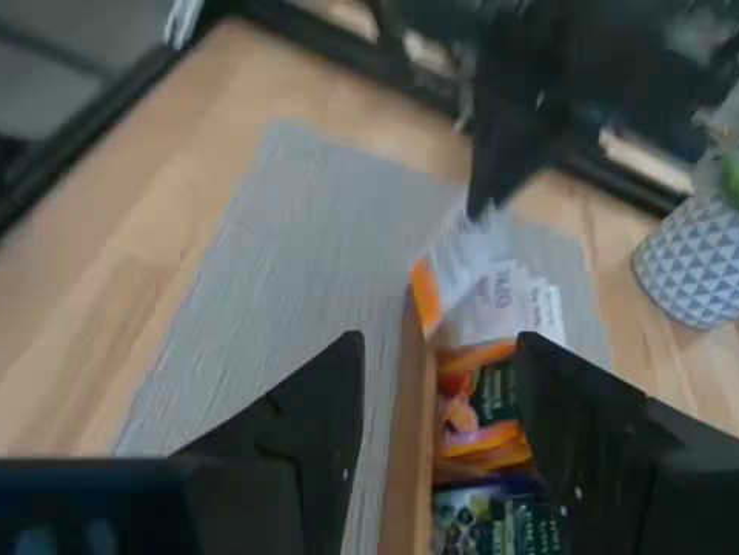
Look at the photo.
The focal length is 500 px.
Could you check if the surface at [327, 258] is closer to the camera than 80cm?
Yes.
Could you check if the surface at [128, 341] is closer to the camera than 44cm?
Yes.
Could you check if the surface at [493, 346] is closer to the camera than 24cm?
No.
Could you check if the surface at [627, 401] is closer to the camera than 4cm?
No.
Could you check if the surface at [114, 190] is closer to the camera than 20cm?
No.
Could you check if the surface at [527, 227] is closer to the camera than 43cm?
No.
